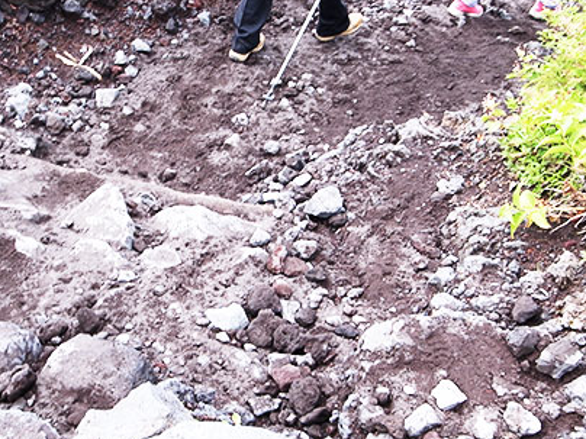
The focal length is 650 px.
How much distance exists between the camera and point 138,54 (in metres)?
6.88

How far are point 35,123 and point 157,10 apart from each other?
208 centimetres

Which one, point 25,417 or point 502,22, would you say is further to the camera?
point 502,22

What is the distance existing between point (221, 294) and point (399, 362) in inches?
45.5

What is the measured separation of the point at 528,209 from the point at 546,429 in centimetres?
138

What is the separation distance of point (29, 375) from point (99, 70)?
4300 millimetres

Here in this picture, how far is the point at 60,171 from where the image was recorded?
532 cm

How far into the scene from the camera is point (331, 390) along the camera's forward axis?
3.32m

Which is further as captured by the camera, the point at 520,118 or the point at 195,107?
the point at 195,107

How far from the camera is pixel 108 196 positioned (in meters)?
4.70

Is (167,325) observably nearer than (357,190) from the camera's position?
Yes

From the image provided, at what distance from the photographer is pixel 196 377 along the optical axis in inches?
131

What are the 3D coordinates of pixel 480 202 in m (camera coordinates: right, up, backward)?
(1.27, 0.11, -4.49)

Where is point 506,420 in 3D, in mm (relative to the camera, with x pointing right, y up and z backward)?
(990, -938, -3038)

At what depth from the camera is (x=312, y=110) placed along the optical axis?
6.31 meters

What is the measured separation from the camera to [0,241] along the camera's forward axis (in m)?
4.30

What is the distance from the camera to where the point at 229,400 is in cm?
323

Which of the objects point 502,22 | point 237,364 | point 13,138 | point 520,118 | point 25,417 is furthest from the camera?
point 502,22

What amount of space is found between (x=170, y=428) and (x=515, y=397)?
166cm

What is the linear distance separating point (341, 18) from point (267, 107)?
1500 millimetres

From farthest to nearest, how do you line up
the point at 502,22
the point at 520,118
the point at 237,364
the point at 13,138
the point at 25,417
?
the point at 502,22
the point at 13,138
the point at 520,118
the point at 237,364
the point at 25,417

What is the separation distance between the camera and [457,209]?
14.8 ft

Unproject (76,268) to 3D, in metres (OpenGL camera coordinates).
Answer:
(-1.38, -0.31, -4.06)
